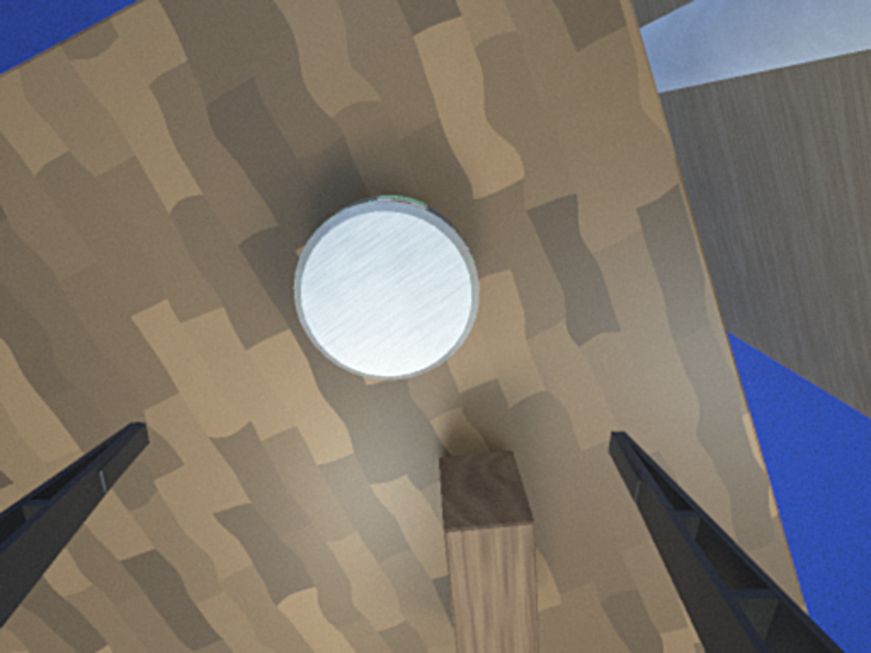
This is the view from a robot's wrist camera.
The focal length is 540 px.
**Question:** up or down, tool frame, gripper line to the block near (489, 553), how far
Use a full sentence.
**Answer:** On the wrist cam picture, the block near (489, 553) is away from where the fingers aim, vertically, by 5.1 in down.

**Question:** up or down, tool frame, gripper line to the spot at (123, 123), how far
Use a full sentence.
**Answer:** On the wrist cam picture, the spot at (123, 123) is away from where the fingers aim, vertically, by 2.4 in up.

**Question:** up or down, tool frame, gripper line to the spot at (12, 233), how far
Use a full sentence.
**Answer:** On the wrist cam picture, the spot at (12, 233) is away from where the fingers aim, vertically, by 0.4 in up.

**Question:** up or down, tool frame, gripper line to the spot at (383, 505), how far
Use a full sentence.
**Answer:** On the wrist cam picture, the spot at (383, 505) is away from where the fingers aim, vertically, by 6.0 in down.

